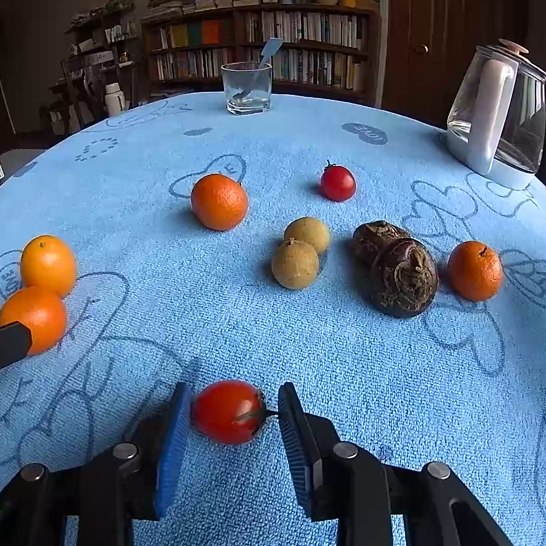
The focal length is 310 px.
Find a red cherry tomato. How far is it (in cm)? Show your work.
Location: (230, 411)
Edges: (228, 380), (228, 444)
Span in the image = 444 − 380 = 64 px
Actual span ≈ 2.5 cm
Depth = focal length × actual span / span in the image = 310 × 2.5 / 64 = 12.1 cm
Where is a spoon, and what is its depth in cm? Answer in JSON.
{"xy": [269, 49], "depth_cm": 29.2}
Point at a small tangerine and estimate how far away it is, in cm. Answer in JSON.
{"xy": [475, 270], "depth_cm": 14.3}
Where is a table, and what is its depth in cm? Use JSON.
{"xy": [286, 545], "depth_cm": 9.0}
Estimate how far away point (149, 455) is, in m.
0.078
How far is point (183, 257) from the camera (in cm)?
19.4
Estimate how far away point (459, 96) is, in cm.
26.8
